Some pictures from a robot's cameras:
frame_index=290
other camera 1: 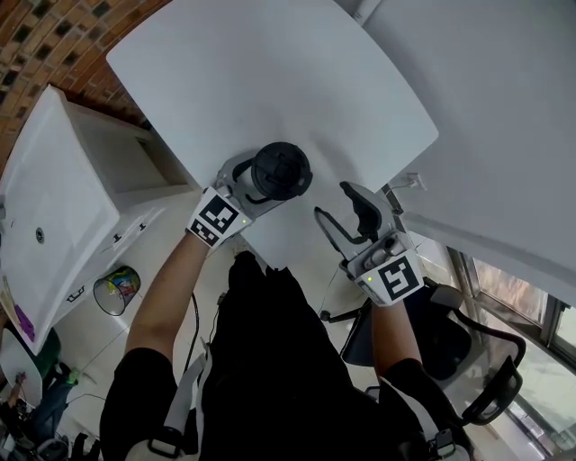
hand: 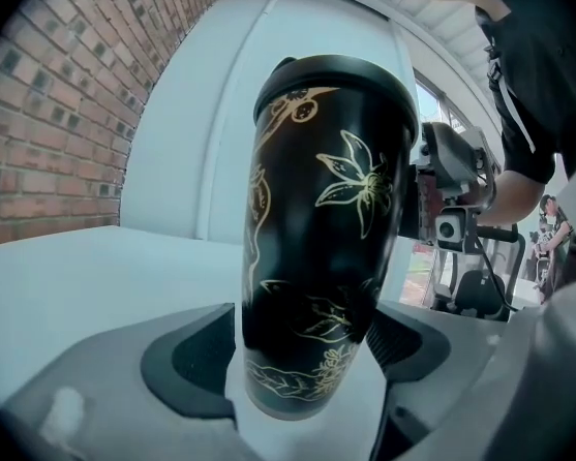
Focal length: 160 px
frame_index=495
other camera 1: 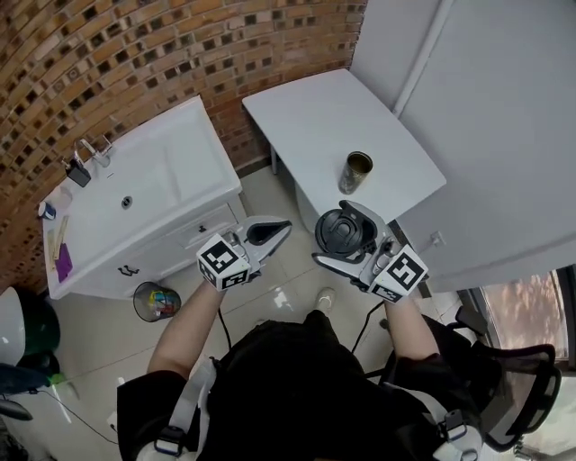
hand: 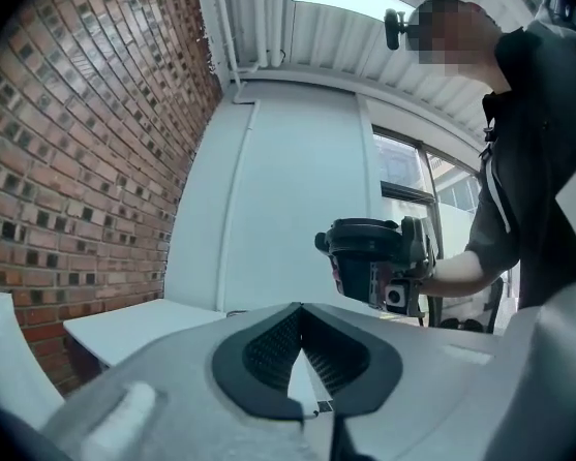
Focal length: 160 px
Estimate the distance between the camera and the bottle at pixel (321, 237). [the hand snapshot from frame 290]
6.6 cm
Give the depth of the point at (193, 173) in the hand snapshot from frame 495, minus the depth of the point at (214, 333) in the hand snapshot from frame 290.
90.9 cm
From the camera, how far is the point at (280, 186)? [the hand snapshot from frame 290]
7.0 cm
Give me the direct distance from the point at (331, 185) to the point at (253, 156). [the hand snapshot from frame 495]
56.9 cm
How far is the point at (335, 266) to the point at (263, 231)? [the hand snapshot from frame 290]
3.8 cm
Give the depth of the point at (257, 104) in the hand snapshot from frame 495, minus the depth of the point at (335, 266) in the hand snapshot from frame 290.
104.0 cm
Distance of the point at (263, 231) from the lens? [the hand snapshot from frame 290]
7.6 cm
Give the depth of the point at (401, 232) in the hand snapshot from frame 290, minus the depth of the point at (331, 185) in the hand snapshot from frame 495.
-82.2 cm
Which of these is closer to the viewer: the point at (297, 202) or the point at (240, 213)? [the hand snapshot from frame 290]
the point at (297, 202)
